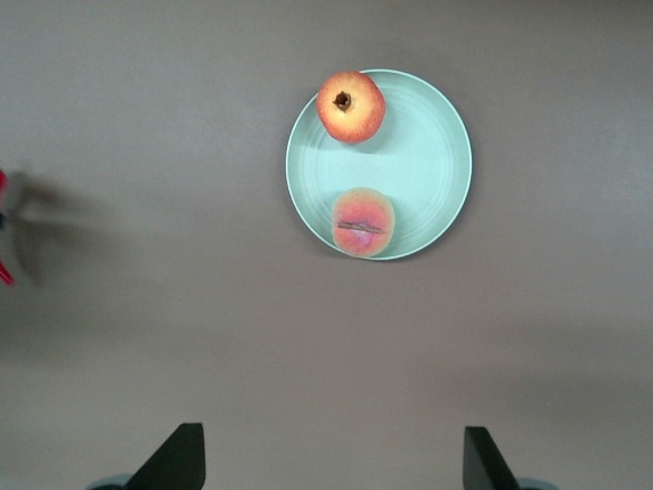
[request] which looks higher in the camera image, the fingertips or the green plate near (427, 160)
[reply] The green plate near (427, 160).
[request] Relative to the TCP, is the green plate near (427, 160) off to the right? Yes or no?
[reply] Yes.
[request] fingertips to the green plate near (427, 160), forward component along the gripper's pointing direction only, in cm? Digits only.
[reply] 40.3
